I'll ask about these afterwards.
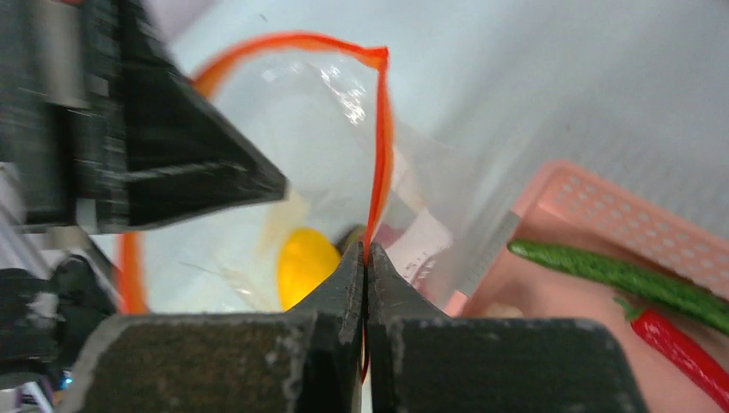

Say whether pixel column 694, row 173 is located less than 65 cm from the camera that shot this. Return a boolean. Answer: True
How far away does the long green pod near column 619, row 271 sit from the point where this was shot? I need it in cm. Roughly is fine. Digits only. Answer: 32
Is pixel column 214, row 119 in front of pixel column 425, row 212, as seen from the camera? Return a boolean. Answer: True
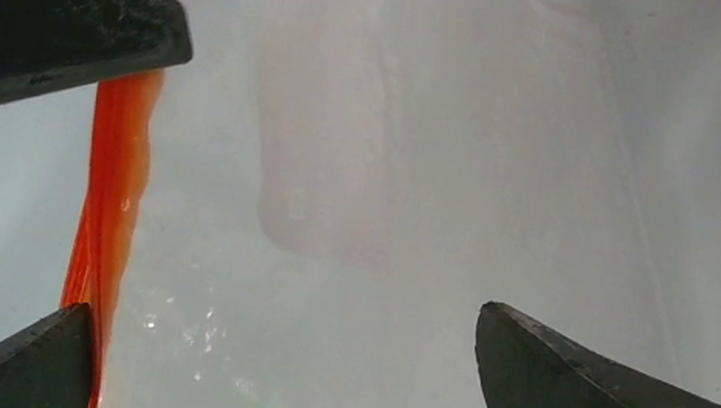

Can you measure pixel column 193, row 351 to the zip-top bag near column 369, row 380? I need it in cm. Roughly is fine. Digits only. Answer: 10
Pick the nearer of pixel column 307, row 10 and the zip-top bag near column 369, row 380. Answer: zip-top bag near column 369, row 380
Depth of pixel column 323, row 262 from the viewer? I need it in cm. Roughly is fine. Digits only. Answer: 36
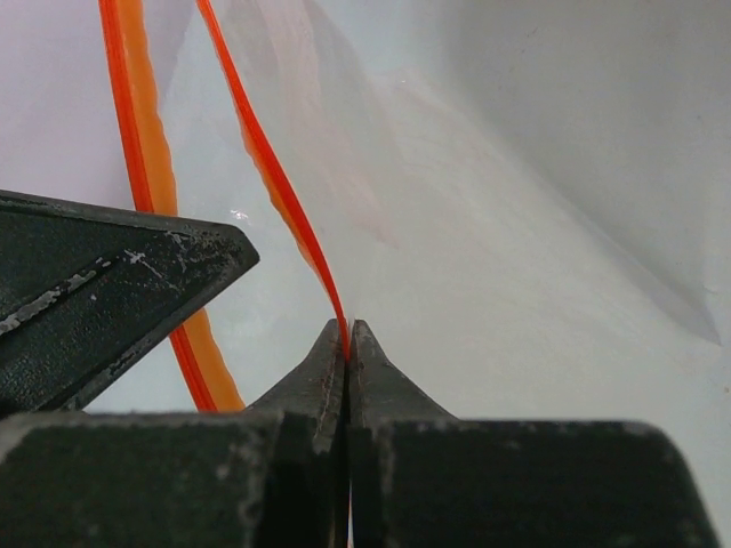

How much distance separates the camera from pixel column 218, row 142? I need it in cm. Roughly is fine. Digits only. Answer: 55
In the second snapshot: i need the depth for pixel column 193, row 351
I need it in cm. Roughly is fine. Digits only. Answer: 35
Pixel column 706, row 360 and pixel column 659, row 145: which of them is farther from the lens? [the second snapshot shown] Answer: pixel column 659, row 145
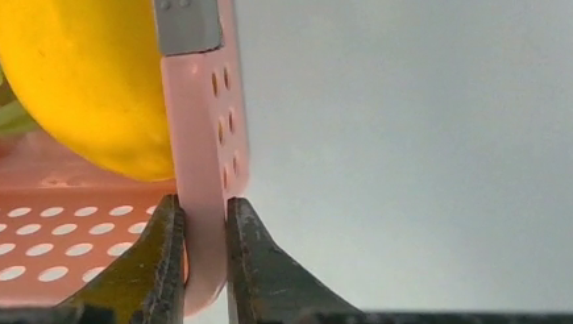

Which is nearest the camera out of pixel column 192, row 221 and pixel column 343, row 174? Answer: pixel column 192, row 221
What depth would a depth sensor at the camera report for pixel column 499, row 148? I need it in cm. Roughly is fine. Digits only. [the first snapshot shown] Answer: 42
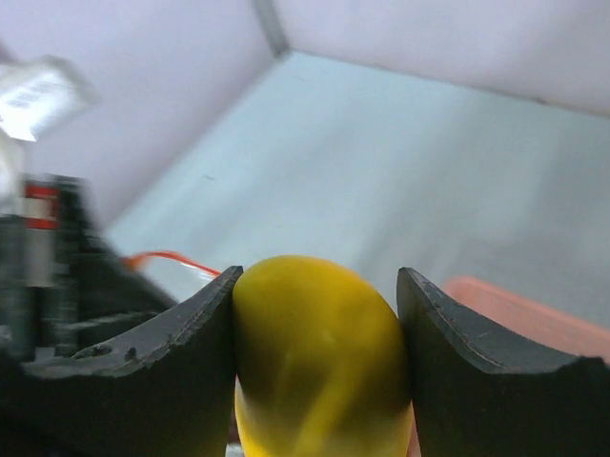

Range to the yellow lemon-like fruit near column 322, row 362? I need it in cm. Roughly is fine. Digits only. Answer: 10
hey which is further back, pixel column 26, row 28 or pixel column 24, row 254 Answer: pixel column 26, row 28
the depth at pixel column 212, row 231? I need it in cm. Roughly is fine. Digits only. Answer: 63
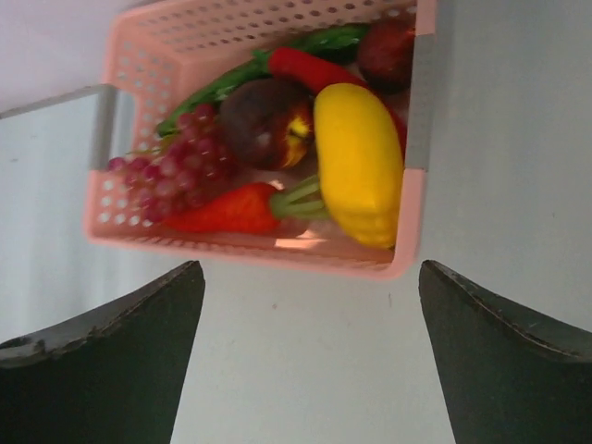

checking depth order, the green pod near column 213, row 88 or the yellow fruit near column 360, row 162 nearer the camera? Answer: yellow fruit
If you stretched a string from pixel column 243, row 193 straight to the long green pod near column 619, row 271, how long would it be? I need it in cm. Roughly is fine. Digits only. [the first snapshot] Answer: 32
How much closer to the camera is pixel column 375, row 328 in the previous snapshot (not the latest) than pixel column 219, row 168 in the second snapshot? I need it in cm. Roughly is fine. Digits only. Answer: 29
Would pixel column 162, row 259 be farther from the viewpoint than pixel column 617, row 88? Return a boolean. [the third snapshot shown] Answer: False
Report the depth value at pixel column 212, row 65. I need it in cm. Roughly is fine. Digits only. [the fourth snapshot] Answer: 12
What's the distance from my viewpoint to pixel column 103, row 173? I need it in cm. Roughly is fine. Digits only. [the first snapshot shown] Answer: 13
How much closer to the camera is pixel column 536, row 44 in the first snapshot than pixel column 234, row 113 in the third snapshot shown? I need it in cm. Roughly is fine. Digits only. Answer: 9
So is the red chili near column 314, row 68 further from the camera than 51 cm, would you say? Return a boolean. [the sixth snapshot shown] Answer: False
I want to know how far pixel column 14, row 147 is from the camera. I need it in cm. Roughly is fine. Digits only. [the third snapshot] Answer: 55
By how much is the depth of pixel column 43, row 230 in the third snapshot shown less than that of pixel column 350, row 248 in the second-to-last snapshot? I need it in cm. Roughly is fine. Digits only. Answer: 42
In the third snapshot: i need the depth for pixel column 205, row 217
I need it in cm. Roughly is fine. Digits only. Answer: 53
